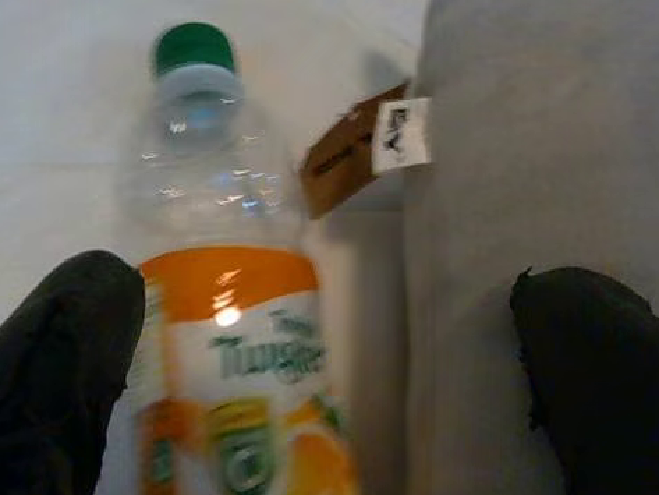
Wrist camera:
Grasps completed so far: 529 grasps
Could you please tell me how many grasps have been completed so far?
So far, 529 grasps have been completed.
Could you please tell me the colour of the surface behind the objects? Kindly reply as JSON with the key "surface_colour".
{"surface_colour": "white"}
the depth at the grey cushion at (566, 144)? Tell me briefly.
Close to 12.1 cm.
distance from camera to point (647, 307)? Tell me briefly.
It's roughly 8.7 cm from the lens.
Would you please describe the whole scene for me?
A clear plastic bottle with a green cap and an orange and white label lies on a white surface. To its right is a large grey item with a brown tag and a white tag sticking out from its side. Two dark gripper fingers reach in from the left and right edges, and the picture is somewhat blurry.
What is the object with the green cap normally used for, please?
It is normally used for holding a drink.
